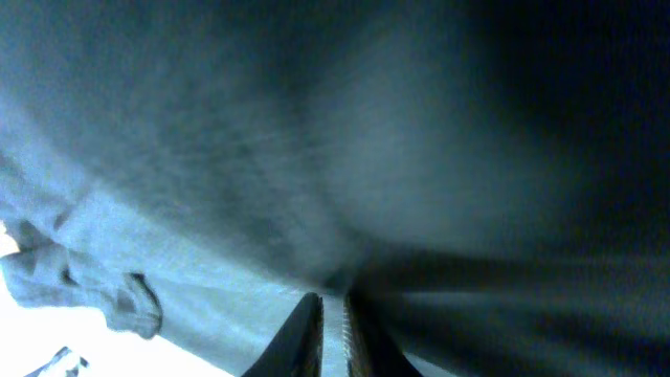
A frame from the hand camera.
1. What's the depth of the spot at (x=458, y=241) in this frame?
About 8.0 cm.
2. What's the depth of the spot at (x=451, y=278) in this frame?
About 8.6 cm.
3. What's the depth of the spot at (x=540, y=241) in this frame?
About 7.0 cm.
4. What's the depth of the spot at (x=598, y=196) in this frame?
About 6.1 cm.
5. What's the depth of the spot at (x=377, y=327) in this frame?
About 7.1 cm.
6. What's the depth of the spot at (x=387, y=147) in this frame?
About 7.6 cm.
